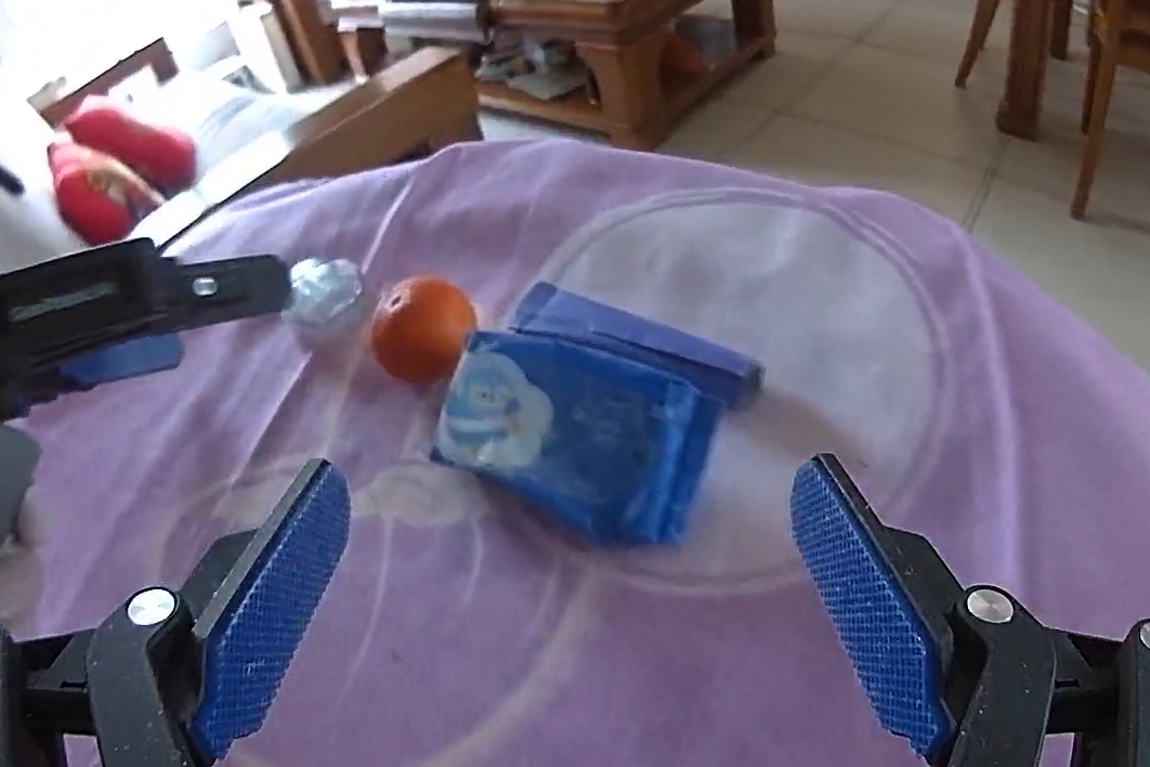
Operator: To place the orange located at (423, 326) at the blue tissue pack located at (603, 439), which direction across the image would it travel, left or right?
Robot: right
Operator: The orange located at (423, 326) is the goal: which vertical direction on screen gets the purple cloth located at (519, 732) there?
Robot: up
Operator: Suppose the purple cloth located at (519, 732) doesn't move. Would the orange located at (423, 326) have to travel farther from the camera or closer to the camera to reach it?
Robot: closer
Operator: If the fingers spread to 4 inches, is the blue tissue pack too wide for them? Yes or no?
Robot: No
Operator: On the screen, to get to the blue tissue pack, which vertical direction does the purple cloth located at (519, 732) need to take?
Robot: up
